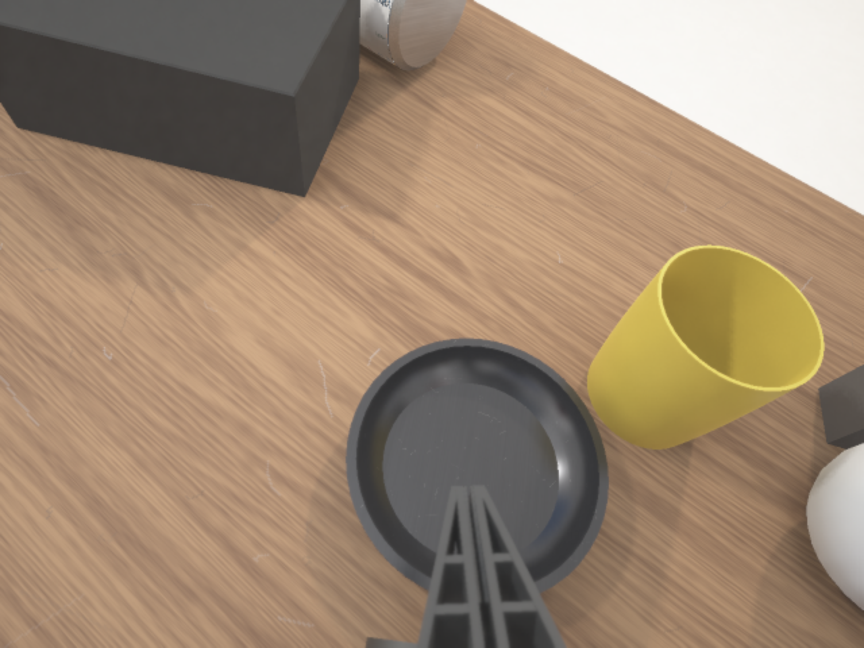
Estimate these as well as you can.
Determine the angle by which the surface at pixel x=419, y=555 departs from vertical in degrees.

48

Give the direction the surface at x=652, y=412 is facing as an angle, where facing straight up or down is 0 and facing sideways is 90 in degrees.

87

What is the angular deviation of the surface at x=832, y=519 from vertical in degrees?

1

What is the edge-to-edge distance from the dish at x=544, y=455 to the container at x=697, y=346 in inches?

0.5

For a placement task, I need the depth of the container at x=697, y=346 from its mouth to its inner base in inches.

2.6

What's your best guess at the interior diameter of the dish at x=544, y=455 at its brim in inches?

3.5

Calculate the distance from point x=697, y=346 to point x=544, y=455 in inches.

3.3

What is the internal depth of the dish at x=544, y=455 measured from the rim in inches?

0.6

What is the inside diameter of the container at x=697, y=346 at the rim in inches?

2.1

